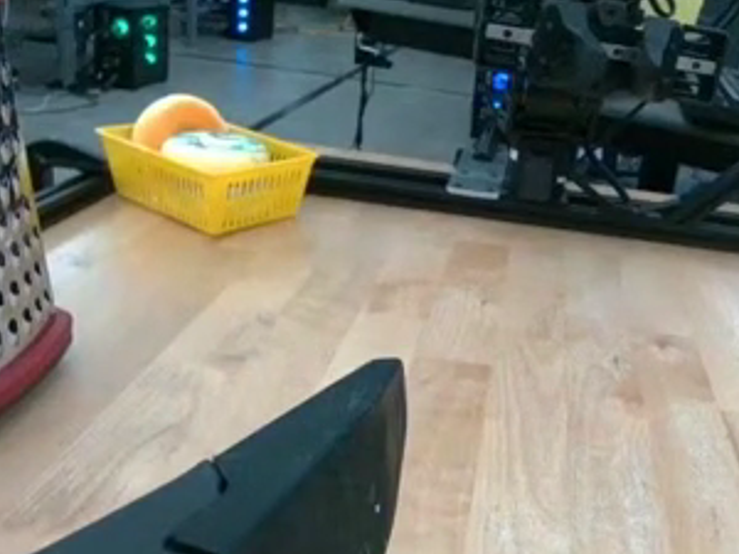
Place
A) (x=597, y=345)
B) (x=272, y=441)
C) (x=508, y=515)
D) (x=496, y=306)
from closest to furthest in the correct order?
1. (x=272, y=441)
2. (x=508, y=515)
3. (x=597, y=345)
4. (x=496, y=306)

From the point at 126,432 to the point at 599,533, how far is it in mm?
230

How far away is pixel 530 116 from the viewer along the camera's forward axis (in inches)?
28.18

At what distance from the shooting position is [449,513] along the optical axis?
364mm

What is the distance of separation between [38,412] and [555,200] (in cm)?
48.2

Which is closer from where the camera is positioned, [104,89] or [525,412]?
[525,412]

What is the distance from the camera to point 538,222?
0.740 metres

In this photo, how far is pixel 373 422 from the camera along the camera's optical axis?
0.092 metres

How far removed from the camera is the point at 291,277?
0.596 m

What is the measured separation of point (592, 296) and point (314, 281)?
0.207 m

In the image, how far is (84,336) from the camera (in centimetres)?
50.6

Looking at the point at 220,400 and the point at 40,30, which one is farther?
the point at 40,30

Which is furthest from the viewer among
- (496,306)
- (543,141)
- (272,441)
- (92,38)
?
(92,38)

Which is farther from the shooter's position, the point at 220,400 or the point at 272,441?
the point at 220,400

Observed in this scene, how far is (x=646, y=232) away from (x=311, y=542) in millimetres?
698

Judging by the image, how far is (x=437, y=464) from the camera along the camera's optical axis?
1.302ft

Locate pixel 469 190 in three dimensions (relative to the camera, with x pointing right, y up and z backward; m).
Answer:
(0.097, 0.083, -0.765)

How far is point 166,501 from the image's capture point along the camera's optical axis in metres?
0.073

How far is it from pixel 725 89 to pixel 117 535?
3.522 ft

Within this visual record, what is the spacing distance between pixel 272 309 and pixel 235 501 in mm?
479

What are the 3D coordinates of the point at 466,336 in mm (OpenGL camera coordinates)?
(65, -39, -526)

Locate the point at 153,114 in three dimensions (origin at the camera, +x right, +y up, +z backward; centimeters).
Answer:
(-17.4, 13.6, -70.8)

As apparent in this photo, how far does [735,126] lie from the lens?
0.908m
